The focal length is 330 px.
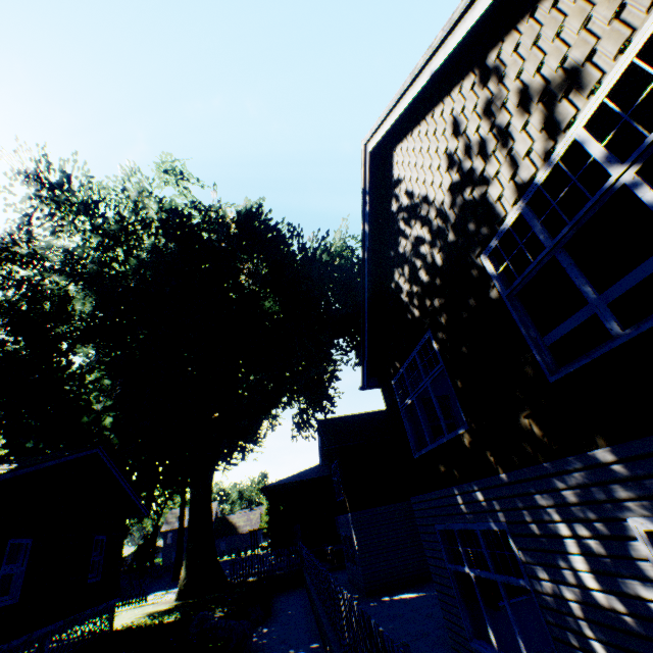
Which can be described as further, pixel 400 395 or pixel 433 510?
pixel 400 395

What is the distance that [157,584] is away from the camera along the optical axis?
3294 centimetres

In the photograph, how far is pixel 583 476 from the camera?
12.0 feet

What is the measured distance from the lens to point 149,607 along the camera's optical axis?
18.6 meters

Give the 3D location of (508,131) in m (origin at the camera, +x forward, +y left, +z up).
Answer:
(4.23, -2.36, 2.53)

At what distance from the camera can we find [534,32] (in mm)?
3723

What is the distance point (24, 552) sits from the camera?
1014cm

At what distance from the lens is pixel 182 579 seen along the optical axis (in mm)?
19750

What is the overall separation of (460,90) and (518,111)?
4.87ft

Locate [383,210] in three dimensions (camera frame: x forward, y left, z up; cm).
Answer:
(863, -150, 306)

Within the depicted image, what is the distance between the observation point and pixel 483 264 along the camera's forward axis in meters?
4.96

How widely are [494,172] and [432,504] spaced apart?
689 centimetres

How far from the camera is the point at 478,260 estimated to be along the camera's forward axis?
507 cm

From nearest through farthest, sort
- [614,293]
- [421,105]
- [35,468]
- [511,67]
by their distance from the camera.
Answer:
1. [511,67]
2. [421,105]
3. [614,293]
4. [35,468]

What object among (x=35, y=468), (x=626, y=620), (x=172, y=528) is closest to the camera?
(x=626, y=620)

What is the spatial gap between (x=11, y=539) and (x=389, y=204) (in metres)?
14.3

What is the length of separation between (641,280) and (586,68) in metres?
6.40

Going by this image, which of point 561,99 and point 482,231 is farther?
point 482,231

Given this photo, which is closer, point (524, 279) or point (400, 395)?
point (524, 279)

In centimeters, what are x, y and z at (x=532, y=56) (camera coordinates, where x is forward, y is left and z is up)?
(378, -238, 312)

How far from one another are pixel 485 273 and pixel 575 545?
3589mm

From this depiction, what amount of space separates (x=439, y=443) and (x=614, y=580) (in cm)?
349

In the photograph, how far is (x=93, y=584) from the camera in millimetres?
13312
